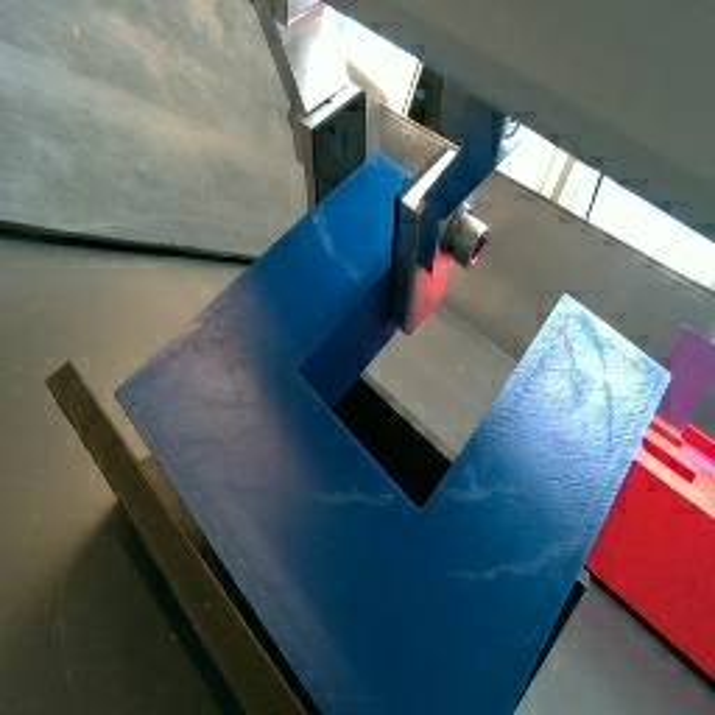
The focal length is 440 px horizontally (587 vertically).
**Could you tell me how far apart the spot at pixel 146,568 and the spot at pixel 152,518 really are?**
4.4 cm

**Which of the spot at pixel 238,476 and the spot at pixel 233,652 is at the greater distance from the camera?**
That's the spot at pixel 238,476.

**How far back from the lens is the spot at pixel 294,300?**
Roughly 12.1 cm.

